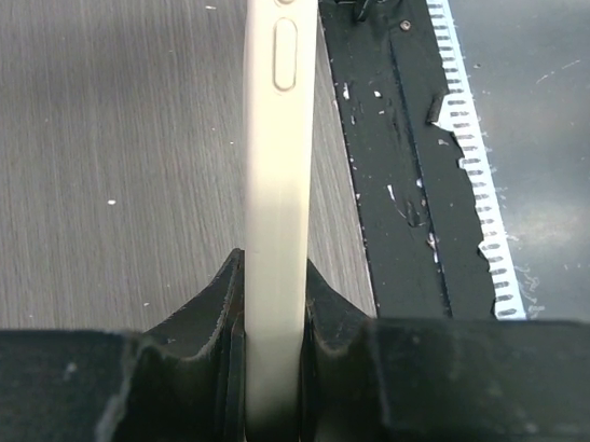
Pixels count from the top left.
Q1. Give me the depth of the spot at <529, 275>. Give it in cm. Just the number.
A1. 36.5

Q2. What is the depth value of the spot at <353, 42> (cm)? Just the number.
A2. 37.4

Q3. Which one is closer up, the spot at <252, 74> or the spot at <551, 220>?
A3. spot at <252, 74>

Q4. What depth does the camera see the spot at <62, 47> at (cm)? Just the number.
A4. 32.3

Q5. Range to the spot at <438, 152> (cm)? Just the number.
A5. 36.8

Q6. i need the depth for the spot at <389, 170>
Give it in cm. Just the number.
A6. 35.9

